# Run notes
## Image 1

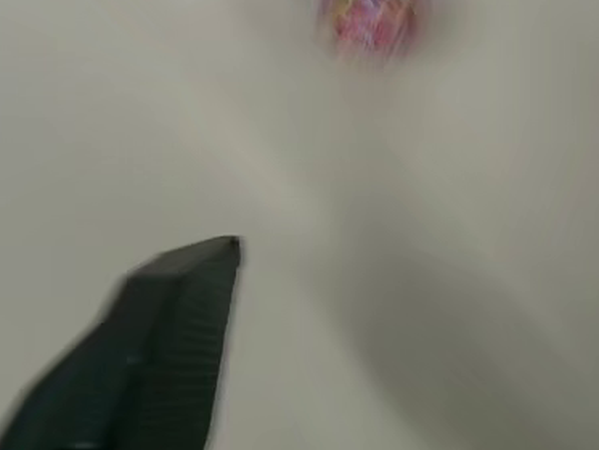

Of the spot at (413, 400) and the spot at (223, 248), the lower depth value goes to the spot at (223, 248).
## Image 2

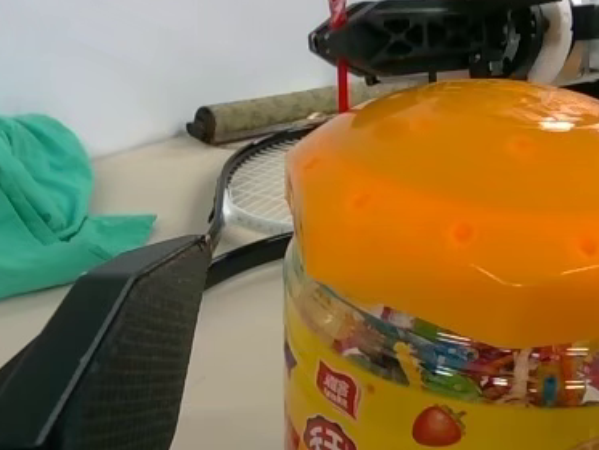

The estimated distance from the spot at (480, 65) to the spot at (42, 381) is 8 in.
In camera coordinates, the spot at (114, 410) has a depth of 3 in.
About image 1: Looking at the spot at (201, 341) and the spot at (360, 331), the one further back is the spot at (360, 331).
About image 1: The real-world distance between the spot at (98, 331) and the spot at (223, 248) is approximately 1 in.
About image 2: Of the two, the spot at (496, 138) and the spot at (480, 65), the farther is the spot at (480, 65).
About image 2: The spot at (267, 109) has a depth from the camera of 31 in.
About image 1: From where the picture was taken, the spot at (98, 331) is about 3 in away.
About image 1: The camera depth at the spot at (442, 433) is 5 in.
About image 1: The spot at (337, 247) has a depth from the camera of 6 in.
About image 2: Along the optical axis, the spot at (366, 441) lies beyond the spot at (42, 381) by 3 in.
